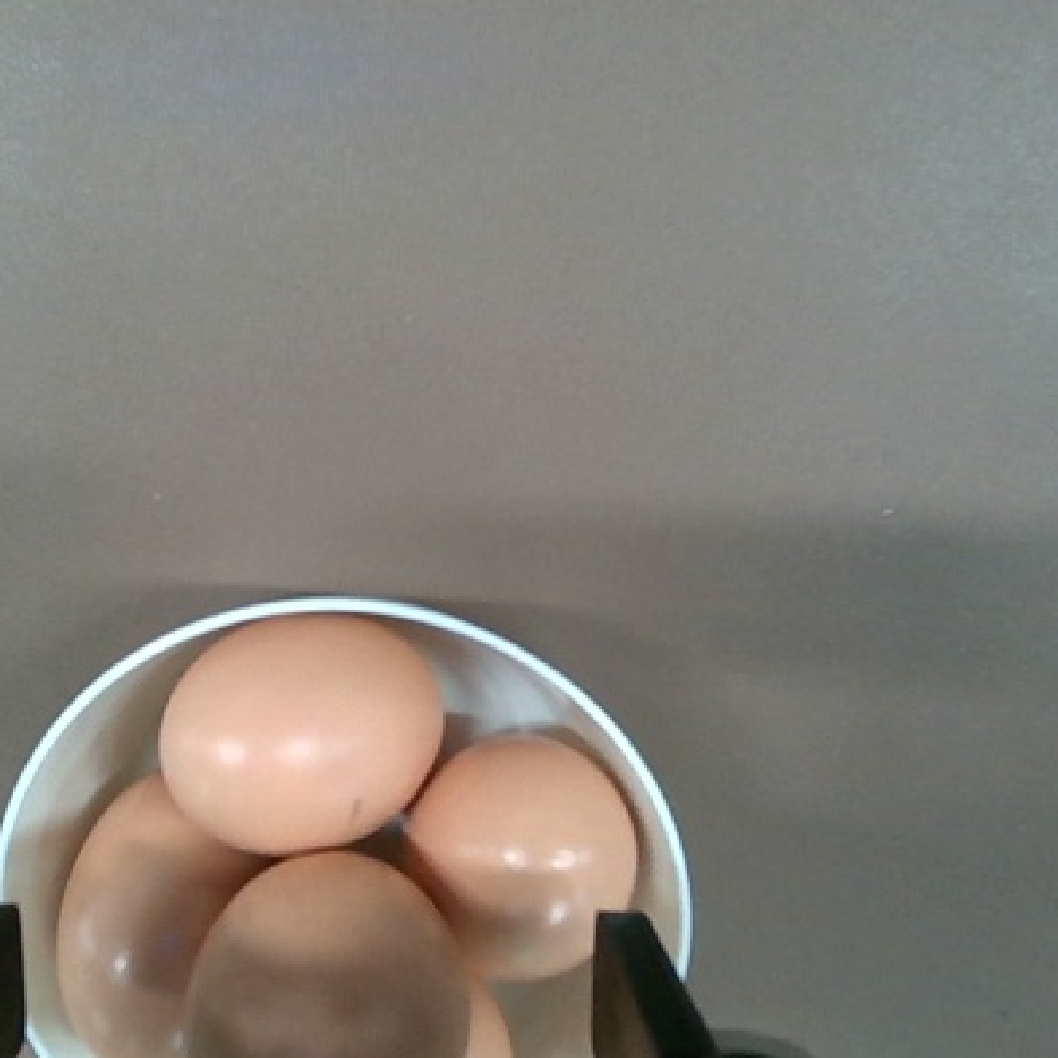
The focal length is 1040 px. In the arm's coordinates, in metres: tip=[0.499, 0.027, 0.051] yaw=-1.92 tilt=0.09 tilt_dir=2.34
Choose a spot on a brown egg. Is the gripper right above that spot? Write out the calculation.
Brown egg: at (328, 1000)
Where the gripper would land: (317, 938)
Gap right in the picture ≈ 0.003 m
Gap up in the picture ≈ -0.001 m
Picture right, in the arm's axes = (cos(yaw), sin(yaw)) = (cos(-1.92), sin(-1.92)) = (-0.342, -0.940)
Picture up, in the arm's axes = (-sin(yaw), cos(yaw)) = (0.940, -0.342)
Move = gap right · picture right + gap up · picture up = 0.003 · (-0.342, -0.940) + (-0.001) · (0.940, -0.342) = (-0.002, -0.002) m
New position = tip + move = (0.499, 0.027) + (-0.002, -0.002) = (0.497, 0.025) m
Distance to move = √((-0.002)² + (-0.002)²) = 0.003 m
Lined up (within 0.02 m)? 0.003 < 0.02, so yes
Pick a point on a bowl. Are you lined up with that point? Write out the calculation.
Bowl: at (500, 691)
Where the gripper would land: (317, 938)
Gap right in the picture ≈ 0.031 m
Gap up in the picture ≈ 0.028 m
Picture right, in the arm's axes = (cos(yaw), sin(yaw)) = (cos(-1.92), sin(-1.92)) = (-0.342, -0.940)
Picture up, in the arm's axes = (-sin(yaw), cos(yaw)) = (0.940, -0.342)
Move = gap right · picture right + gap up · picture up = 0.031 · (-0.342, -0.940) + 0.028 · (0.940, -0.342) = (0.016, -0.039) m
New position = tip + move = (0.499, 0.027) + (0.016, -0.039) = (0.515, -0.012) m
Distance to move = √(0.016² + (-0.039)²) = 0.042 m
Lined up (within 0.02 m)? 0.042 ≥ 0.02, so no
